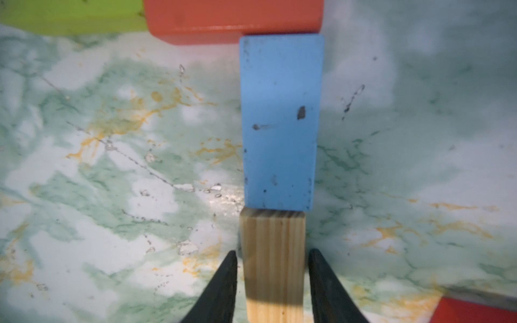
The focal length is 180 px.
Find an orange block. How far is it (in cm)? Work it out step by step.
Position in the image: (182, 21)
Opposite edges: (147, 22), (321, 22)
Apparent size = 321 - 147 = 174 px
True size ≈ 5.9 cm
Distance from the camera = focal length * true size / apparent size = 180 * 5.9 / 174 = 6.1 cm
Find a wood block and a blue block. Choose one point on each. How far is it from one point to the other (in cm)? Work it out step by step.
Wood block: at (271, 230), depth ≈ 7.8 cm
Blue block: at (280, 59), depth ≈ 6.2 cm
Gap in the image plane ≈ 6.1 cm
Depth gap = 7.8 - 6.2 = 1.6 cm
Total distance = sqrt(gap in the image plane^2 + depth gap^2) = sqrt(6.1^2 + 1.6^2) = 6.3 cm
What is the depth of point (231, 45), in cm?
7.5
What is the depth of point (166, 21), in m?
0.062
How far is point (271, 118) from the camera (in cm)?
6.7
